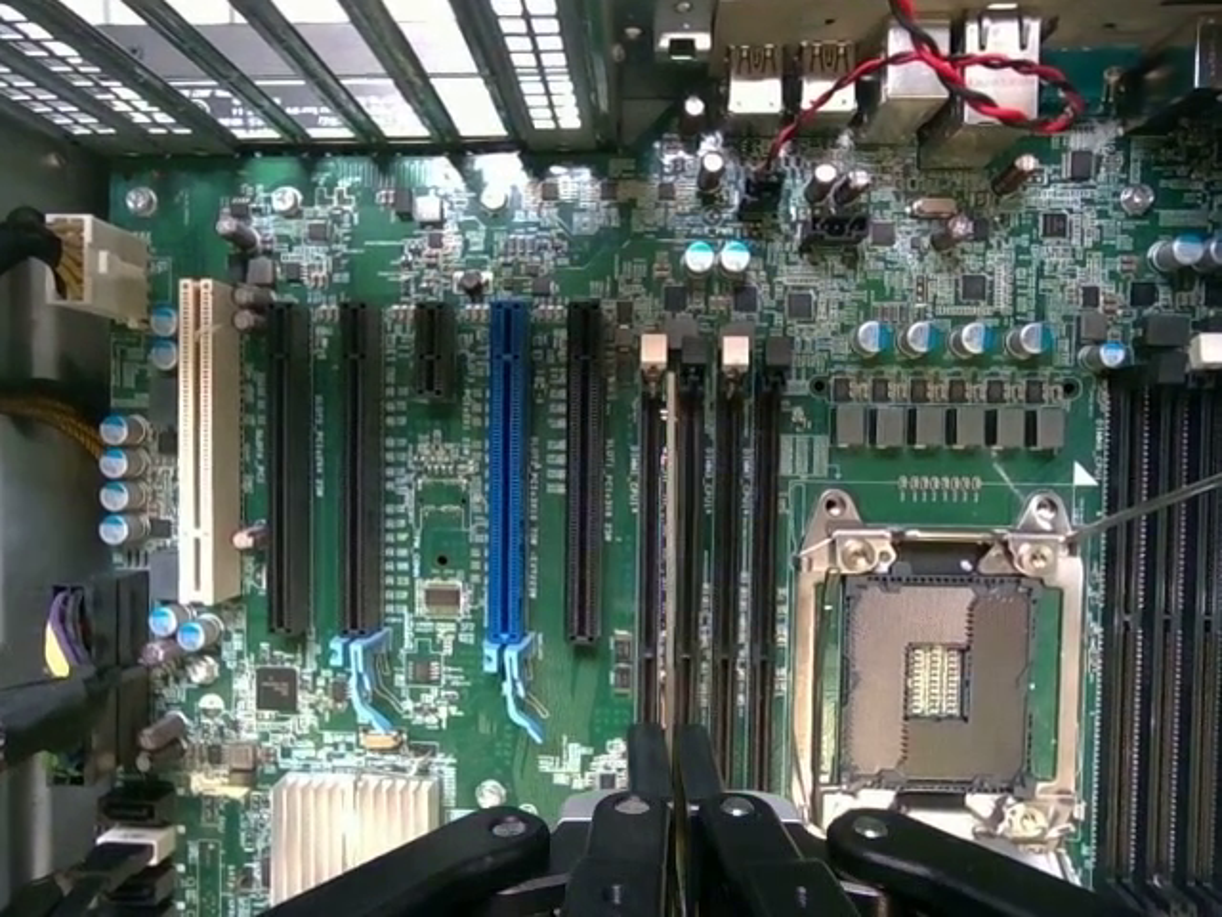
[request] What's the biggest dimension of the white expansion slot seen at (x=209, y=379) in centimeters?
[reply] 8 centimeters
